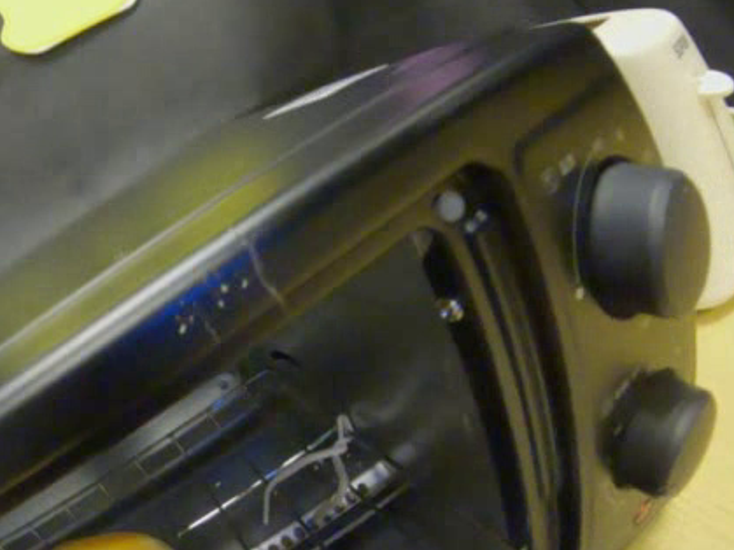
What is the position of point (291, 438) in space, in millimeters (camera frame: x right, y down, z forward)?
(-35, 92, 274)

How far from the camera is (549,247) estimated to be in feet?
0.340

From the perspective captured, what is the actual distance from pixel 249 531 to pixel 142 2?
52.3 cm

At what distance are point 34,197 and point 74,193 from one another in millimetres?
34

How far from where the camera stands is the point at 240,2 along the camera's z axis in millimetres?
518

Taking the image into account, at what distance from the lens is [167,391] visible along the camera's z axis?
67 mm

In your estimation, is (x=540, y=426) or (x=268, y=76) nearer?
(x=540, y=426)

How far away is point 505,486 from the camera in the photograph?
14.7 centimetres

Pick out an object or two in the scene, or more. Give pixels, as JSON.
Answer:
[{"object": "open toaster oven", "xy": [361, 305]}]

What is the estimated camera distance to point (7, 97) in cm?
40.9

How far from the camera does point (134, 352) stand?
63 mm

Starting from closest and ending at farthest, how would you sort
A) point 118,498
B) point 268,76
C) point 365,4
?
point 118,498 < point 268,76 < point 365,4

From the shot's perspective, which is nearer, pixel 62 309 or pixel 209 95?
pixel 62 309

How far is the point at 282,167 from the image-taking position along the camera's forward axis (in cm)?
8.7

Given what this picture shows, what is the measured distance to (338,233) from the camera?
77mm

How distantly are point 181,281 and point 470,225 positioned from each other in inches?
2.12

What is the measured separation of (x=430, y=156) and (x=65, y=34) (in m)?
0.500

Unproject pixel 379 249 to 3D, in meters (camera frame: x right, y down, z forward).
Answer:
(0.002, -0.004, 0.082)
